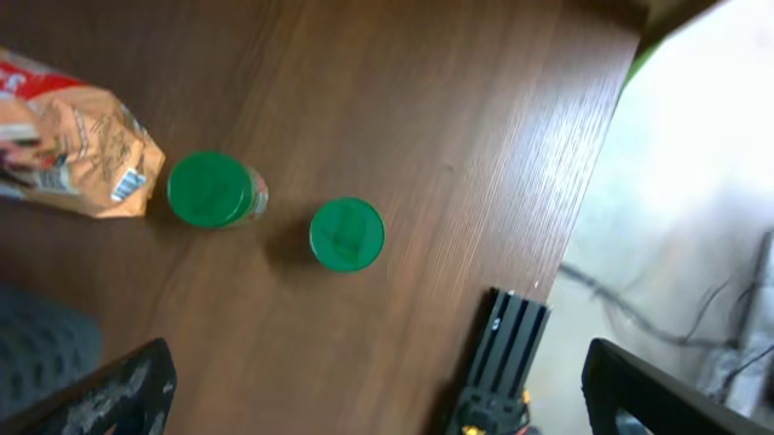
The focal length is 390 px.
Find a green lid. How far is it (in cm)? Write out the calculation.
Pixel: (347, 225)
Edges: (310, 235), (383, 235)
Apparent size = 383 - 310 = 73 px
True size ≈ 6.4 cm
Distance = focal length · true size / apparent size = 390 · 6.4 / 73 = 34.2 cm
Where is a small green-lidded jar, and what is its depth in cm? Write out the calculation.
Pixel: (215, 187)
Edges: (217, 152), (217, 227)
Apparent size = 227 - 152 = 75 px
True size ≈ 6.5 cm
Distance = focal length · true size / apparent size = 390 · 6.5 / 75 = 33.8 cm
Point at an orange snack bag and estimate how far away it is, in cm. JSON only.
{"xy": [81, 156], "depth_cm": 30.8}
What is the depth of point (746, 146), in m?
1.25
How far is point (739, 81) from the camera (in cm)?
124.3
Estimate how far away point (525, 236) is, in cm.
42.8
